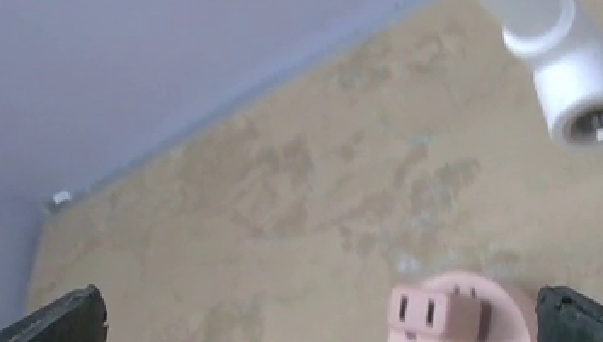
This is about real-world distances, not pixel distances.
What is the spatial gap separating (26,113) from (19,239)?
7.76 inches

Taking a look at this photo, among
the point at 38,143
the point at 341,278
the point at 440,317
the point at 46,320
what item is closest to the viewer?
the point at 46,320

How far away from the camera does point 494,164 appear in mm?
516

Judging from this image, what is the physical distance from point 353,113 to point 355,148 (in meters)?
0.038

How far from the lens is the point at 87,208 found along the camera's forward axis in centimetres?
88.6

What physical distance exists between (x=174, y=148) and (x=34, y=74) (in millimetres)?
162

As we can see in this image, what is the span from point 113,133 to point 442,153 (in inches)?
17.42

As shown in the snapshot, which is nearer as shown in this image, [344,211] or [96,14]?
[344,211]

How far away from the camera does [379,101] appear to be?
2.053 ft

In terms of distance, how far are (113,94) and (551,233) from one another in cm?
50.9

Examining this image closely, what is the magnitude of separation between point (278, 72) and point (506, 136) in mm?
295

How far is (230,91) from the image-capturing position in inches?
30.91

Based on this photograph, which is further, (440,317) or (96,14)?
(96,14)

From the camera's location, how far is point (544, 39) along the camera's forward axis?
30.5cm

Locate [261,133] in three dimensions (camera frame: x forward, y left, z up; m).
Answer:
(0.717, 0.038, 0.036)

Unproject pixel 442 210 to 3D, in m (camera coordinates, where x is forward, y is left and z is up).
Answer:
(0.530, -0.101, -0.028)

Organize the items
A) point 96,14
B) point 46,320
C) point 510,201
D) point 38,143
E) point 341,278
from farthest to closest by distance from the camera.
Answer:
point 38,143
point 96,14
point 341,278
point 510,201
point 46,320

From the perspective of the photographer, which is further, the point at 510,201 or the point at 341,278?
the point at 341,278

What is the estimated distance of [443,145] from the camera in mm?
555

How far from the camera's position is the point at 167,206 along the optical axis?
770mm

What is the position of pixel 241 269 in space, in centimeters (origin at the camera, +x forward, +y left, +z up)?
(64.8, 5.2, -8.6)

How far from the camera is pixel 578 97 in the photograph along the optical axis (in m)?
0.300

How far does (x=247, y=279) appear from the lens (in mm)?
637
